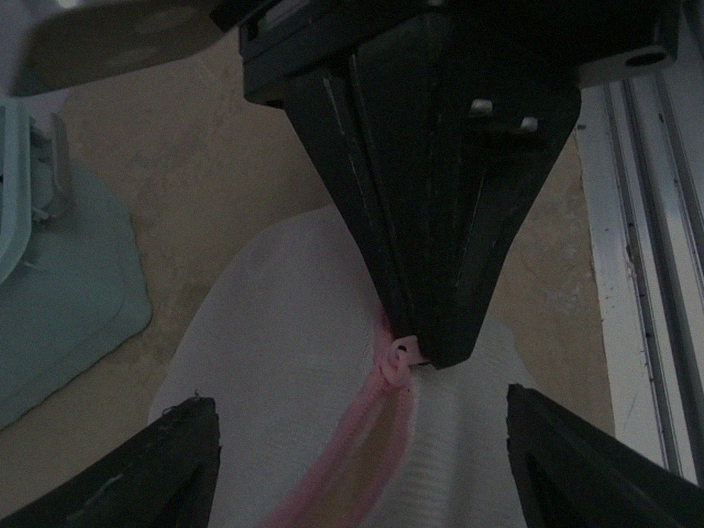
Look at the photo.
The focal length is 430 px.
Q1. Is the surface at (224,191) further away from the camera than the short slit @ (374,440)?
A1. yes

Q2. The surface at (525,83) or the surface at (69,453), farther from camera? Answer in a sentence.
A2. Checking the surface at (525,83) against the surface at (69,453), the farther from the camera turns out to be the surface at (69,453).

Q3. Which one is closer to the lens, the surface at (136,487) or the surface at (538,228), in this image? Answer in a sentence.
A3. The nearer to the camera, of the surface at (136,487) and the surface at (538,228), is the surface at (136,487).

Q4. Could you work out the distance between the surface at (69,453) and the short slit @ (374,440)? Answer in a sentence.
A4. Taking depth into account, the surface at (69,453) and the short slit @ (374,440) are 36.8 cm apart.

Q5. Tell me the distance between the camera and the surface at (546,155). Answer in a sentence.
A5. The depth of the surface at (546,155) is 11.2 cm.

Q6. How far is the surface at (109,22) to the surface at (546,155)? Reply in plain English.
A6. Straight-line distance, the surface at (109,22) to the surface at (546,155): 10.1 cm.

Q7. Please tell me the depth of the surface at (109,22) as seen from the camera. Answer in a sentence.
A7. The z-distance from the camera to the surface at (109,22) is 7.4 cm.

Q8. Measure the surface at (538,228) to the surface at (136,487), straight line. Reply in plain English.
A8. Straight-line distance, the surface at (538,228) to the surface at (136,487): 28.2 cm.

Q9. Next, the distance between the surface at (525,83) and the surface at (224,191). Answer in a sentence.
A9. The real-world distance between the surface at (525,83) and the surface at (224,191) is approximately 37.5 cm.

